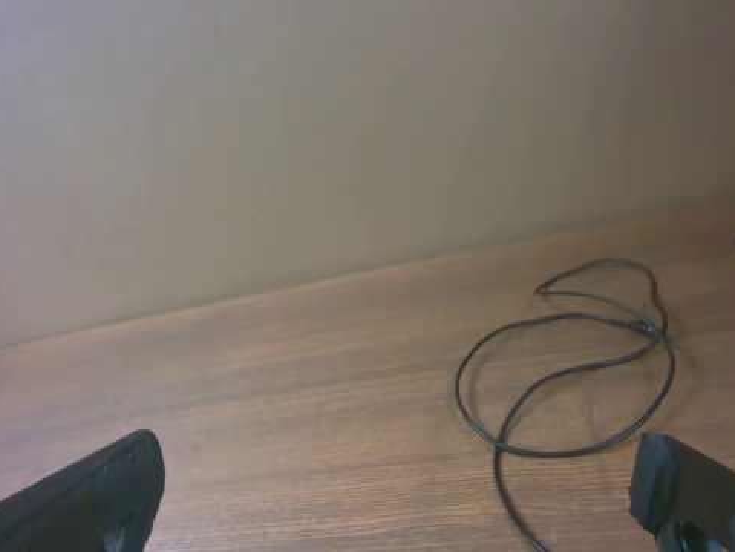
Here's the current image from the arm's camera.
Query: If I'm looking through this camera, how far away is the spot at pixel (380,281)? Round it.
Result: 24 in
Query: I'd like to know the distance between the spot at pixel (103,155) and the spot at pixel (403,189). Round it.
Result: 15 in
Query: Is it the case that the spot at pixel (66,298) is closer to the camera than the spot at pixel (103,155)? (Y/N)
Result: N
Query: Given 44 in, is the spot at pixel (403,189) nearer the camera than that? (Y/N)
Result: Y
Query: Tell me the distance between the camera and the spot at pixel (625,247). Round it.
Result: 20 in
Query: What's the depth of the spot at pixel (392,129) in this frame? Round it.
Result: 23 in
